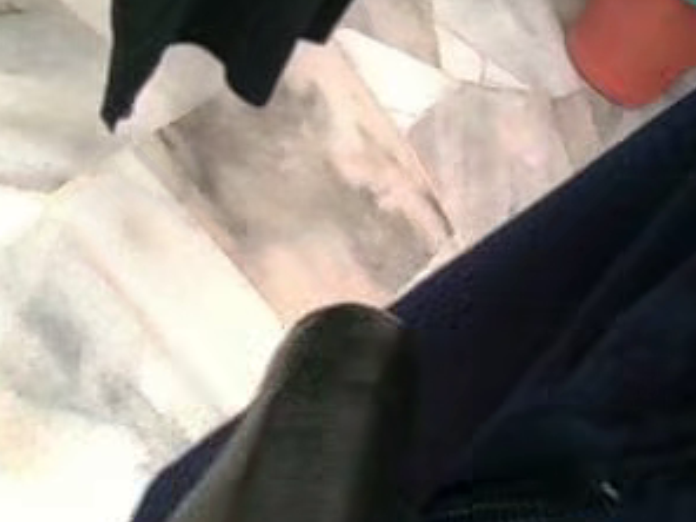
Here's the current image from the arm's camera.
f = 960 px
Need depth of pixel (452, 172) from the camera.
A: 0.7 metres
B: 1.2 metres
=> B
Pixel (497, 132) and pixel (309, 255): which one is nearer to the camera?
A: pixel (497, 132)
B: pixel (309, 255)
=> B
Checking: how far is pixel (422, 57) from my camera right now?
A: 1.3 metres
B: 0.5 metres
C: 0.9 metres
D: 0.7 metres
=> A
How far apart are pixel (497, 163) and pixel (422, 57) in real space, point to point?
A: 0.2 metres
B: 0.3 metres
=> A
From this vantage point, how far off is pixel (577, 121)?
A: 3.9 metres
B: 0.8 metres
C: 1.4 metres
D: 2.3 metres
=> C
Quick check: how far is pixel (577, 121) from pixel (497, 132)?
A: 0.2 metres
B: 0.4 metres
=> A
